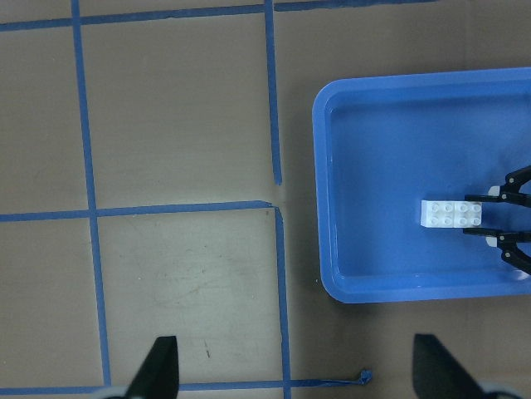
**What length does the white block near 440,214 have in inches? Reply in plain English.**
About 2.7 in, I think.

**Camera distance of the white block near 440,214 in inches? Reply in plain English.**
Looks like 18.4 in.

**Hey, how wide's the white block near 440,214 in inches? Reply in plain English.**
My estimate is 1.2 in.

